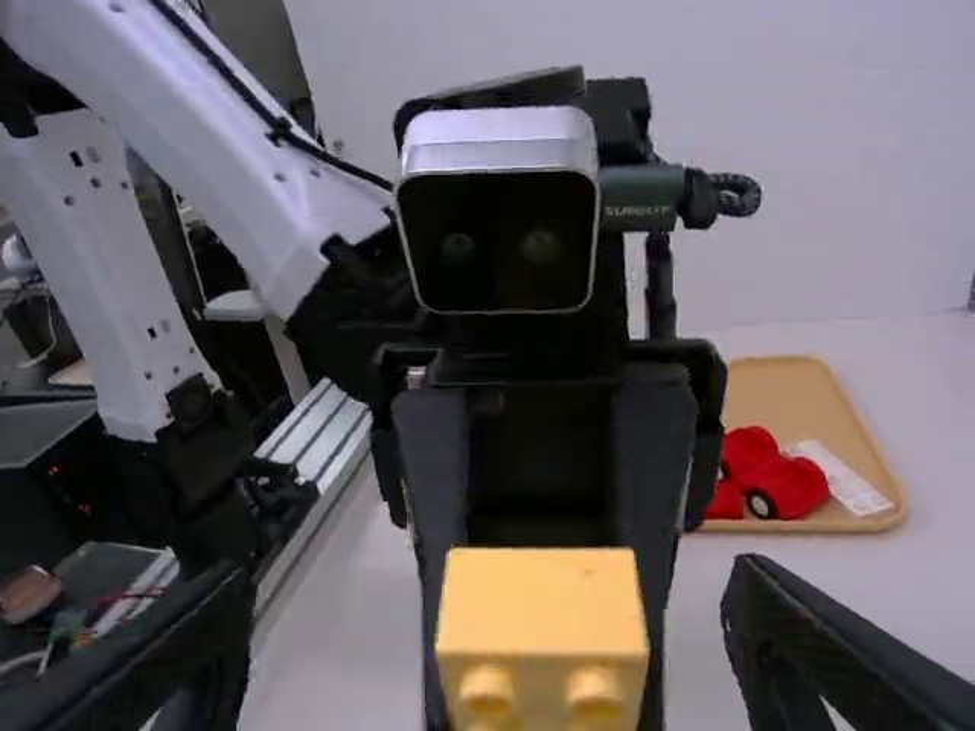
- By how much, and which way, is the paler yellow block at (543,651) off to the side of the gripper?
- Right: 0.7 cm.
